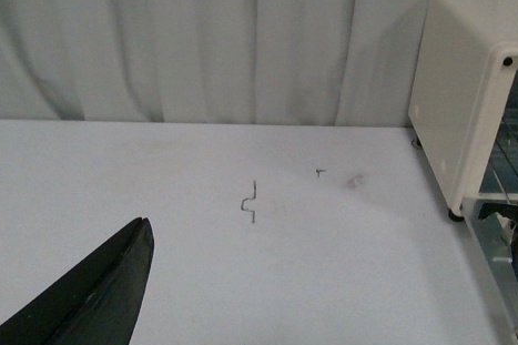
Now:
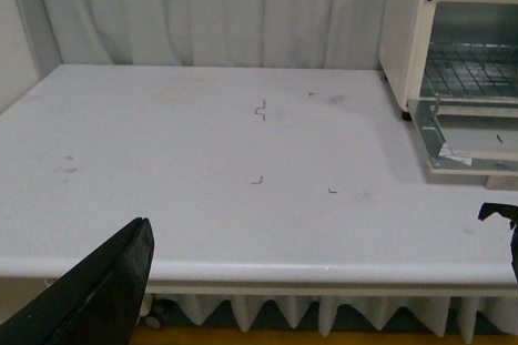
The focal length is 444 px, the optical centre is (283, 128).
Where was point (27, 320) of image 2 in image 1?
on the gripper
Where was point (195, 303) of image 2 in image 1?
hidden
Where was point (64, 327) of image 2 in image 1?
on the gripper
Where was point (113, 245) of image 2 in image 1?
on the gripper
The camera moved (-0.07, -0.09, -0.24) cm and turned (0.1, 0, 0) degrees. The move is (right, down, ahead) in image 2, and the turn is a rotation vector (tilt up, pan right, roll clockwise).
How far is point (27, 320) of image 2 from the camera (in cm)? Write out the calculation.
Same point in image 1: it moves with the camera, so can't triangulate
Depth ≈ 7.0 cm
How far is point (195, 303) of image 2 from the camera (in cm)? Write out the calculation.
Same point in image 1: hidden, so can't triangulate
Depth ≈ 86.7 cm
